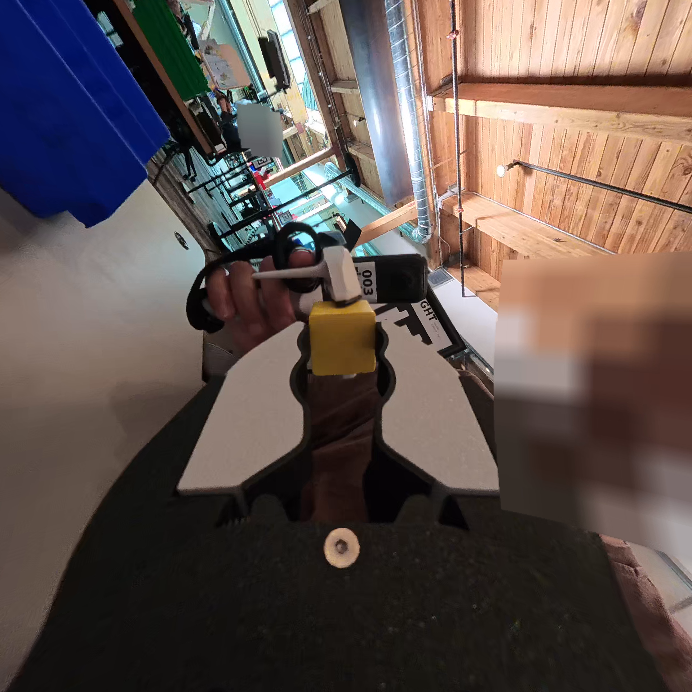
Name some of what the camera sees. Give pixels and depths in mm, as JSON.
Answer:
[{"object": "yellow block", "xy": [342, 342], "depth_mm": 133}]

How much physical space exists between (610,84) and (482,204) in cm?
172.7

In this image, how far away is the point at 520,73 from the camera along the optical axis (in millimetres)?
2698

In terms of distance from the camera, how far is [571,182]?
8.995 ft

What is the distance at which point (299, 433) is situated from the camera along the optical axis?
0.074 meters

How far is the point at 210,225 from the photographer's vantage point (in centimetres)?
341.5

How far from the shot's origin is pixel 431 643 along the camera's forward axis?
0.039 metres

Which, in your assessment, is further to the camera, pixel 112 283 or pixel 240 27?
pixel 240 27

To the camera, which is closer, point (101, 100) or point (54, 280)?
point (54, 280)

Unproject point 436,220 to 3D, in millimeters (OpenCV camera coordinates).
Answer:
(1357, -1885, 4345)

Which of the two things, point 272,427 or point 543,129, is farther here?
point 543,129

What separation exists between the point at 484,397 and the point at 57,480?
0.231 meters

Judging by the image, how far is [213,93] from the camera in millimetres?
2037

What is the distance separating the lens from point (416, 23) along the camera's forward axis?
283.0 cm

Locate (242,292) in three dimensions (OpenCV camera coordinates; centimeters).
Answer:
(-7.8, -4.0, 21.8)

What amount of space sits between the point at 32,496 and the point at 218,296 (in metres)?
0.151

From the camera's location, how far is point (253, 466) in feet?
0.217

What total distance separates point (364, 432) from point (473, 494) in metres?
0.367
